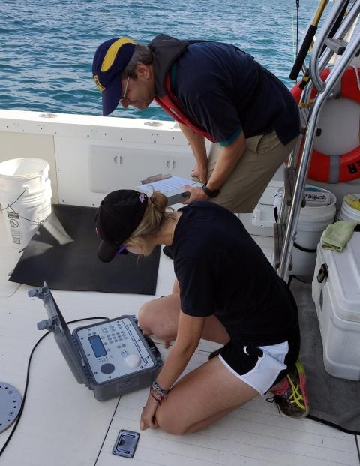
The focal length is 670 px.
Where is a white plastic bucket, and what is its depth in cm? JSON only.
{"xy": [309, 232], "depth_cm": 282.2}
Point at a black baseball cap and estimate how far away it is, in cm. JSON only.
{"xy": [118, 220], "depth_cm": 192.6}
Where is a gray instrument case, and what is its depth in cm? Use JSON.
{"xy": [103, 351], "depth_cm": 234.0}
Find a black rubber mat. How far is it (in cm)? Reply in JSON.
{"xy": [79, 258], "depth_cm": 301.6}
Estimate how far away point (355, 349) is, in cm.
232.4
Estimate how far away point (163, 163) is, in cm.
323.2
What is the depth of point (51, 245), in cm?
306.0
